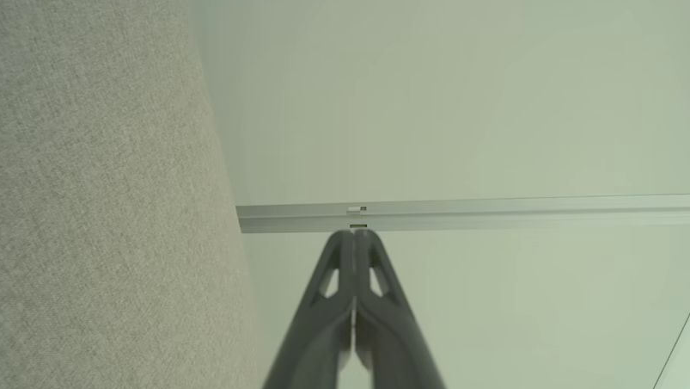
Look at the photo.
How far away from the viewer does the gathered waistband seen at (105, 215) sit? I can't find the gathered waistband in this picture.
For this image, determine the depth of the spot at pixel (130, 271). 24 centimetres
